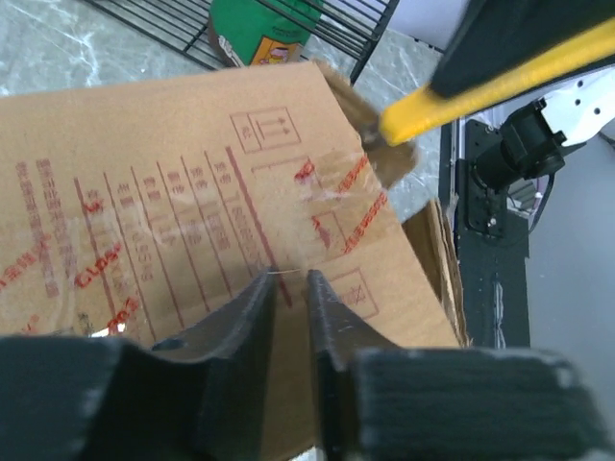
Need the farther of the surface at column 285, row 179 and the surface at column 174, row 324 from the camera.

surface at column 285, row 179

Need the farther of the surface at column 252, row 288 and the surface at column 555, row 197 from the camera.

surface at column 555, row 197

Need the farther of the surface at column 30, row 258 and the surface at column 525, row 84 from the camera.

surface at column 525, row 84

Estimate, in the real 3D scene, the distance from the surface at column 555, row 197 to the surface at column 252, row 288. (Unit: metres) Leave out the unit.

0.663

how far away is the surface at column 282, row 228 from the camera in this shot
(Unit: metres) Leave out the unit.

0.165

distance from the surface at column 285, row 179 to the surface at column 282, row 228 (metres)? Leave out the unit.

0.024

